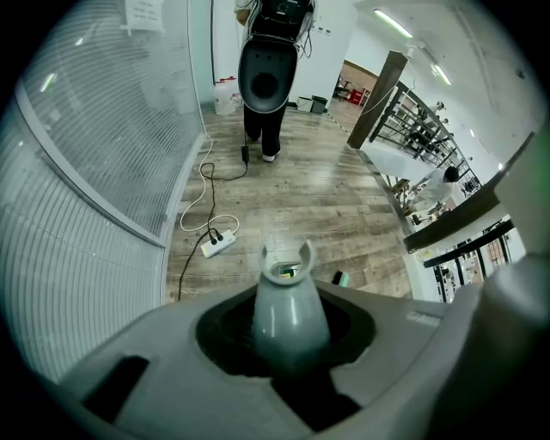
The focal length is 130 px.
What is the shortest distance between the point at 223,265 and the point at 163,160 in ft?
2.69

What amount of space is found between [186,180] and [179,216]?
1.162ft

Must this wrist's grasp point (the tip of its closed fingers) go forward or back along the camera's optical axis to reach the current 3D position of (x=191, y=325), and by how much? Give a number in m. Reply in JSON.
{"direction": "back", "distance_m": 0.060}

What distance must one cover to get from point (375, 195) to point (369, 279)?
857mm

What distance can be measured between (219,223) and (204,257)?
0.778 ft

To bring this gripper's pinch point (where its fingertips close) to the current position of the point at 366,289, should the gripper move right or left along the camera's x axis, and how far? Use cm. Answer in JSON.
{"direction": "right", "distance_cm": 58.8}

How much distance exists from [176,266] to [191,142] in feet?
3.71

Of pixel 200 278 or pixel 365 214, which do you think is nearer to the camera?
pixel 200 278

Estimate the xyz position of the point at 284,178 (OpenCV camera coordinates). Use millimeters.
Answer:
(47, -340, 1088)

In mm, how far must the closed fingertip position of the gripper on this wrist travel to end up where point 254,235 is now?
728

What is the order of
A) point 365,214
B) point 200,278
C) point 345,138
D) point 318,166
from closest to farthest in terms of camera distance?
point 200,278 → point 365,214 → point 318,166 → point 345,138

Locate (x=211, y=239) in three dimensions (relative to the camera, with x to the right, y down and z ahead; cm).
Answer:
(-39.7, 12.9, 71.8)

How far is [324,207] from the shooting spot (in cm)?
99.1

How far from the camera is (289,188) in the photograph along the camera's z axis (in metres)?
1.04

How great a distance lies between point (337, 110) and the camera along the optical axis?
2.54m

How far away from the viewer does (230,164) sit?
1.10 meters

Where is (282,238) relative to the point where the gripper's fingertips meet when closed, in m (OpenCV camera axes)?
(0.017, 0.081, 0.722)

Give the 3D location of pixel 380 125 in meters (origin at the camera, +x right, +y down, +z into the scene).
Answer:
(1.411, -1.278, 1.296)

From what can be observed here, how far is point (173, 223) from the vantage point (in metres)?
0.77

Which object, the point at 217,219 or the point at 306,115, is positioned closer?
the point at 217,219

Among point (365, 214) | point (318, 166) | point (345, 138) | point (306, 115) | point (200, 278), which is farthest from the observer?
point (306, 115)

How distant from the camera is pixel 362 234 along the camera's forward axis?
0.92 m

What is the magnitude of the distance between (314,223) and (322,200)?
0.24 meters

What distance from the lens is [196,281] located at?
0.64m

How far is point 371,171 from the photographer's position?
53.65 inches

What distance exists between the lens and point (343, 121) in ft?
6.98

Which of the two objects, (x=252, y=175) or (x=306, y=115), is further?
(x=306, y=115)
